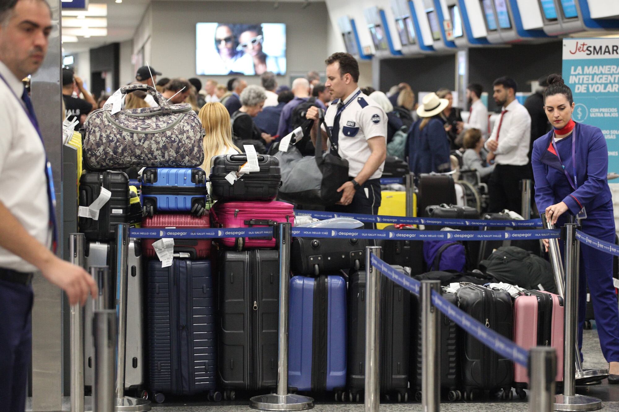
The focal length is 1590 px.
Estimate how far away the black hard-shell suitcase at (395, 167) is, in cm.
1557.0
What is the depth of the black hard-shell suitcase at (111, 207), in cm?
802.3
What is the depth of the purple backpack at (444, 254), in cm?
1176.6
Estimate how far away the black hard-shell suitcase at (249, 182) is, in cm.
831.2
